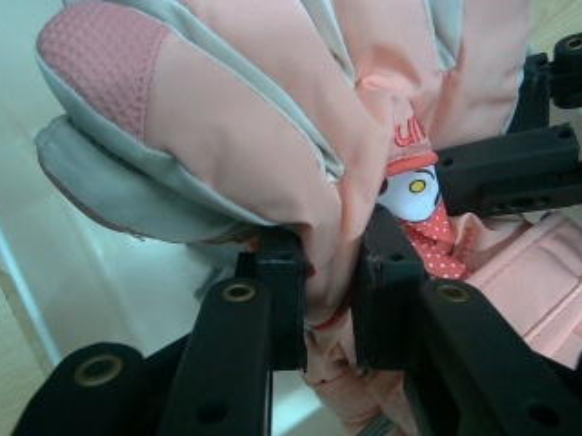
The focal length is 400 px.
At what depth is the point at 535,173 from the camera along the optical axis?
9.5 cm

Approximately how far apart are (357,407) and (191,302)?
0.513 feet

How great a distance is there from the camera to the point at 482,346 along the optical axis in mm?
56

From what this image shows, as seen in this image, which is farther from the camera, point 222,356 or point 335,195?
point 335,195

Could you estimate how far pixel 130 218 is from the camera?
0.08 metres

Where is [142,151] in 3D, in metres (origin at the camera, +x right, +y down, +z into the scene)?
(-0.026, -0.012, 0.070)

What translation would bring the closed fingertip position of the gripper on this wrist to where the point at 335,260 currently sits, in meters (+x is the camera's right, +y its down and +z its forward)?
(0.002, 0.002, -0.027)

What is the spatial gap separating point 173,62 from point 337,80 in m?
0.03

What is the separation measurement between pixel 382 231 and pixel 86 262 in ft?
0.67

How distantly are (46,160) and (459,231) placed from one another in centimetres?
9.2

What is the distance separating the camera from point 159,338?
0.740ft

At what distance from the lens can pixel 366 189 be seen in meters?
0.08

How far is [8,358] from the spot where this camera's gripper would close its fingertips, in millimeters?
197

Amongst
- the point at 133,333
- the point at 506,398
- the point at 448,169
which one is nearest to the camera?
the point at 506,398

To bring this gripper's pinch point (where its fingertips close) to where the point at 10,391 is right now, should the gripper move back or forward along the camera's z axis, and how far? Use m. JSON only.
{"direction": "forward", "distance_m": 0.089}

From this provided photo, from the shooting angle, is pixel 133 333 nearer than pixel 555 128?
No

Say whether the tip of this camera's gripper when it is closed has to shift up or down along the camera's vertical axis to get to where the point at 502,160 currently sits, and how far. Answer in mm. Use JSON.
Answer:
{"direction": "up", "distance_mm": 20}

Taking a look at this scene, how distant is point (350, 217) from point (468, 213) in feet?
0.11

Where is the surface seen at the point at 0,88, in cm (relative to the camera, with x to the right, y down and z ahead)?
(-15.6, -7.0, 20.8)

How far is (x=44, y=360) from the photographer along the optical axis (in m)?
0.21

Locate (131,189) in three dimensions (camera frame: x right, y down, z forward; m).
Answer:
(-0.031, -0.005, 0.076)

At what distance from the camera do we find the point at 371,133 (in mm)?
82

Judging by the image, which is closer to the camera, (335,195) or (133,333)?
(335,195)

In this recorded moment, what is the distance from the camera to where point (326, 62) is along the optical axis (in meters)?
0.08

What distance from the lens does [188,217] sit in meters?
0.08

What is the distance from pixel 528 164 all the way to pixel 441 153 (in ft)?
0.07

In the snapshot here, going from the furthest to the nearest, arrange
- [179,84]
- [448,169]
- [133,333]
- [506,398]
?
[133,333]
[448,169]
[179,84]
[506,398]
